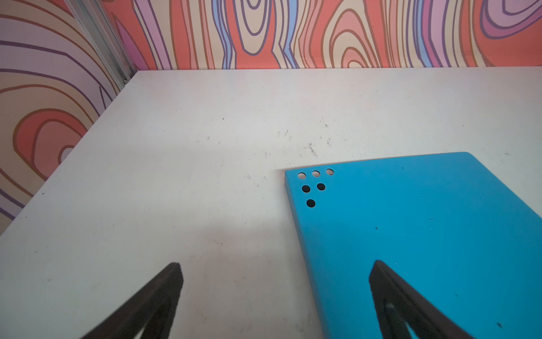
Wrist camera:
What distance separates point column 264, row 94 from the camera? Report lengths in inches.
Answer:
12.5 in from the camera.
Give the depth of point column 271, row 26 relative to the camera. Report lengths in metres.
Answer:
Roughly 0.358 m from the viewpoint.
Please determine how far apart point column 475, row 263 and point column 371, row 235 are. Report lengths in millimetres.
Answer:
77 mm
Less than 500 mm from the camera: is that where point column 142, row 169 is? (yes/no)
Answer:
Yes.
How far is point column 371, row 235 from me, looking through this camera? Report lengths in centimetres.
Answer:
About 15.9 cm from the camera.
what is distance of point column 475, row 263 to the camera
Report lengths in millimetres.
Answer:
It's about 147 mm away.
